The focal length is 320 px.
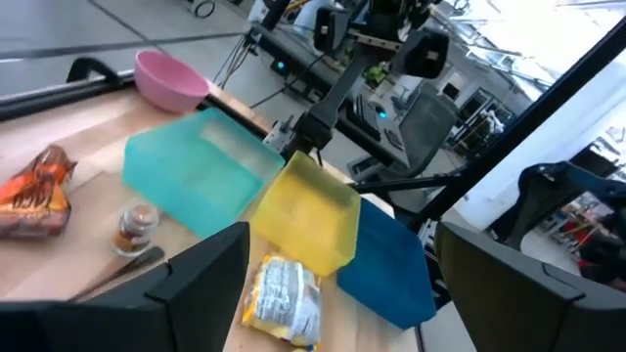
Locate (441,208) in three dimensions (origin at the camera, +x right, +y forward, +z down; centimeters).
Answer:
(30.9, 77.6, 7.3)

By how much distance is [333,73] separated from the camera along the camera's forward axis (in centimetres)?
114.2

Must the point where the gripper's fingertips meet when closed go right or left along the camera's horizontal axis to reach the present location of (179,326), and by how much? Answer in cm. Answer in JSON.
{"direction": "left", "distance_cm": 3.7}

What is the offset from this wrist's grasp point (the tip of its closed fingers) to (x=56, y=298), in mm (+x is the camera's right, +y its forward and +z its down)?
(-264, 196, 98)

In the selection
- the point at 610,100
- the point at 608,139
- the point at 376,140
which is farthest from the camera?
the point at 608,139

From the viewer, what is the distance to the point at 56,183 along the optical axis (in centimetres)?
36.2

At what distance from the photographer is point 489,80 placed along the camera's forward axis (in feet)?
15.805

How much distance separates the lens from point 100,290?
1.095 ft

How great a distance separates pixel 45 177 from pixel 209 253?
396mm

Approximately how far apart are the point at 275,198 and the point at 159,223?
250 mm

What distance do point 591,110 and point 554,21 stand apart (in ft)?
5.568

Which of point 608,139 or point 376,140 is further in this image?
point 608,139

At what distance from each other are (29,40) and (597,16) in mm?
5962

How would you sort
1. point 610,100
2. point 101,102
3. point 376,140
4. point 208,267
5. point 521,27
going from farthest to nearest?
point 521,27 > point 610,100 > point 376,140 > point 101,102 > point 208,267

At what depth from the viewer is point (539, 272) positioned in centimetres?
6.9

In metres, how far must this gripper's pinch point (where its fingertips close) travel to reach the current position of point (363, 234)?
0.660

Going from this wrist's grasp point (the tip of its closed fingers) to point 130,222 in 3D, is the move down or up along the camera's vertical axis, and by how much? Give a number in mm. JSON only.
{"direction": "down", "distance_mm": 30}

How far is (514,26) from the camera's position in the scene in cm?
460.6

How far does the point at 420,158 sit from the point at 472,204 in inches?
106.07

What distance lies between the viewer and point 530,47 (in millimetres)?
4583

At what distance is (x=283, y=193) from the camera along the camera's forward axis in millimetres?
684

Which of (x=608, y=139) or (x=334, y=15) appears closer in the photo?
(x=334, y=15)

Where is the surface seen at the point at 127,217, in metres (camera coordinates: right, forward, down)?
(-0.214, 0.358, 0.044)

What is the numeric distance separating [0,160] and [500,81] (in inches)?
220.87

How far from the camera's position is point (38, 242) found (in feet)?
1.093

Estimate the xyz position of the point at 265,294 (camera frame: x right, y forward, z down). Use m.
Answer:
(-0.066, 0.413, 0.151)
